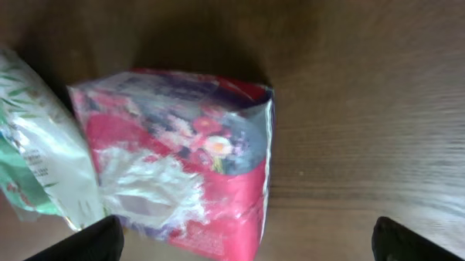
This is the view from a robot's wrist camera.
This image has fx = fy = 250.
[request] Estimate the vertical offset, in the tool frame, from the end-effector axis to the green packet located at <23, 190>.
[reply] You'd move 9.6 cm down.
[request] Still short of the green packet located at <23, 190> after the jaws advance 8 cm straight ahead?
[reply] yes
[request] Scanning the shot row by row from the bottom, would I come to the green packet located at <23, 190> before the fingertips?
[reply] No.
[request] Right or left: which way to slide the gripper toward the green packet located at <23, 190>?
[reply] The green packet located at <23, 190>? left.
